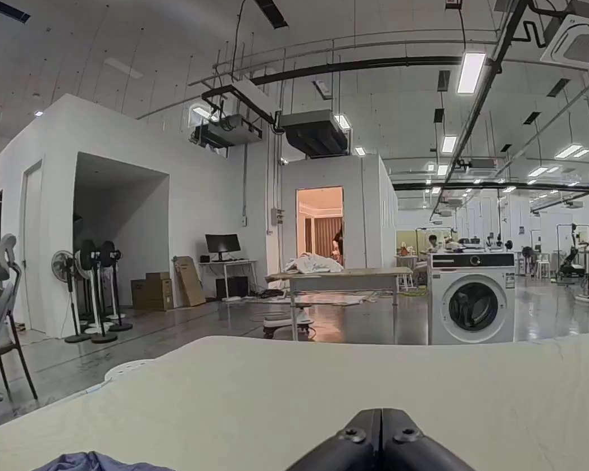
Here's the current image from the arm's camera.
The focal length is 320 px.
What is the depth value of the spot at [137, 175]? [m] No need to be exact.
5.33m

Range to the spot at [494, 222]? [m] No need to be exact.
6.94m

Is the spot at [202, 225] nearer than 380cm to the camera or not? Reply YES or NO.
NO

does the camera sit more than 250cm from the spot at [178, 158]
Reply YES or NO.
YES

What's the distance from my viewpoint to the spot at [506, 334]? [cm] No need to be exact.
173cm

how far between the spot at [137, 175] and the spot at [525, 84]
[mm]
8826mm

